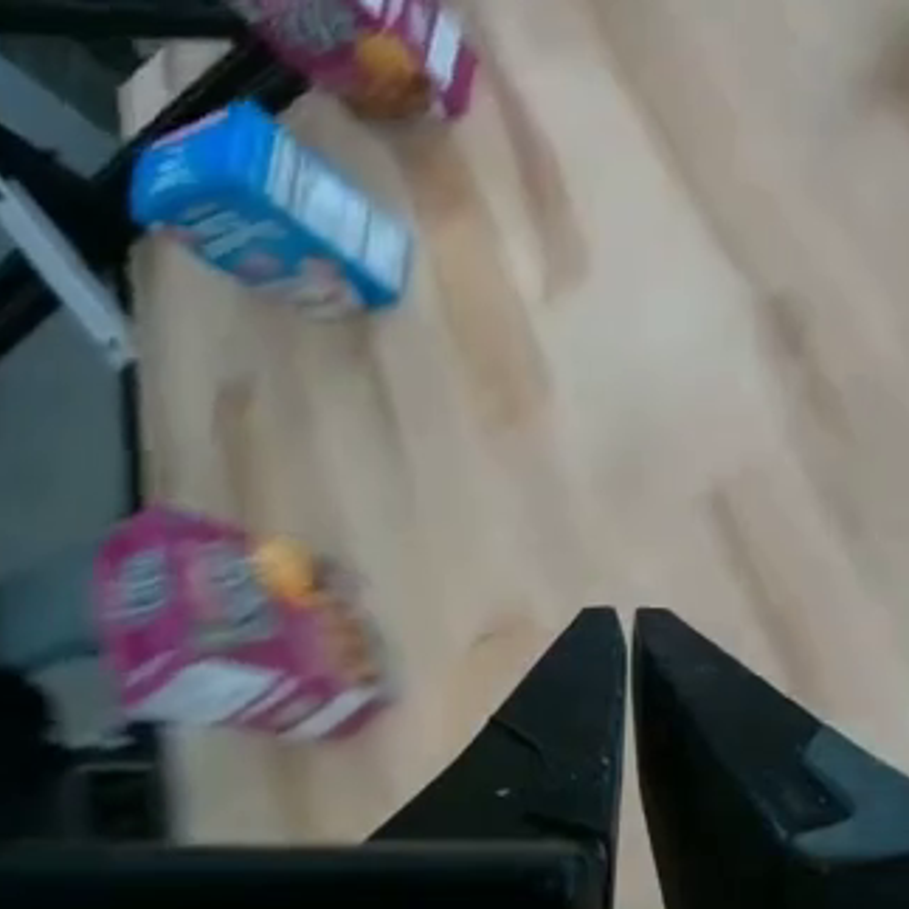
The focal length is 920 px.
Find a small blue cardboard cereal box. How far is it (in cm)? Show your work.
Location: (237, 192)
Opposite edges: (155, 141), (403, 279)
Size in pixels = √((403 − 155)² + (279 − 141)²) = 284 px
Real size ≈ 13.4 cm
Depth = focal length × real size / size in pixels = 920 × 13.4 / 284 = 43.4 cm
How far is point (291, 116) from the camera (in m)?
0.617
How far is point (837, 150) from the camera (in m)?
0.383
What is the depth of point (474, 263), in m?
0.478
